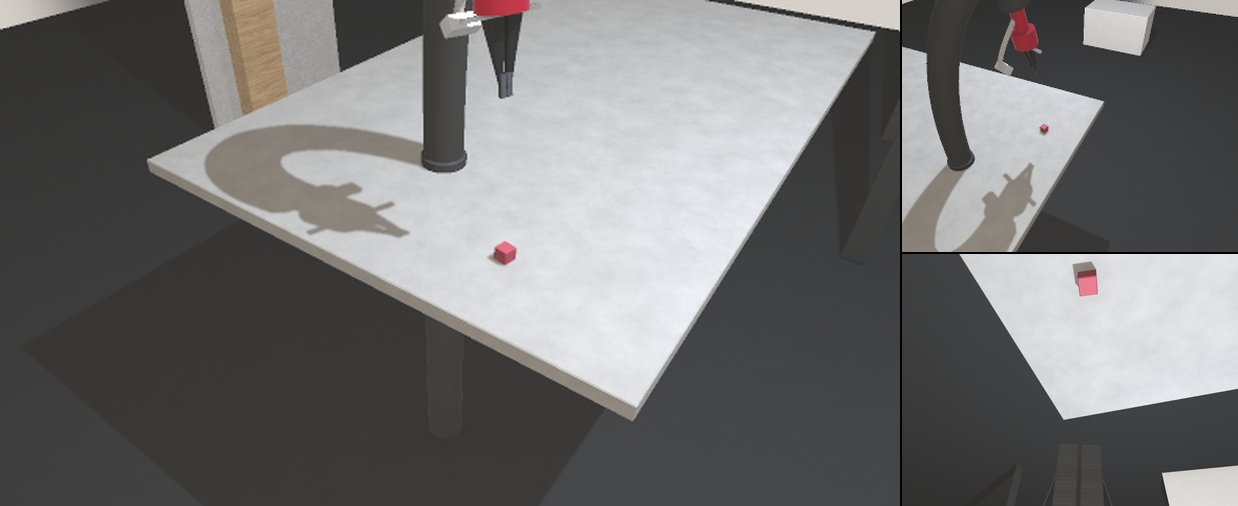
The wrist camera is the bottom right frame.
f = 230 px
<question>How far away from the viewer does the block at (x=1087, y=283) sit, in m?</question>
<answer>About 0.296 m from the camera.</answer>
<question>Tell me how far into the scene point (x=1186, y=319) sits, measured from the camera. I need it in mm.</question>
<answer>Estimated at 347 mm.</answer>
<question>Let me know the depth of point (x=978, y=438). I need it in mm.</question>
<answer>It's roughly 2182 mm from the lens.</answer>
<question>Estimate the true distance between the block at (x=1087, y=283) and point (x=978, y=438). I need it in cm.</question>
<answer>approx 219.2 cm</answer>
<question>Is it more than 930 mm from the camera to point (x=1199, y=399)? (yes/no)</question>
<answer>yes</answer>
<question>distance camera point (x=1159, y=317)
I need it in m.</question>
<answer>Its depth is about 0.348 m.</answer>
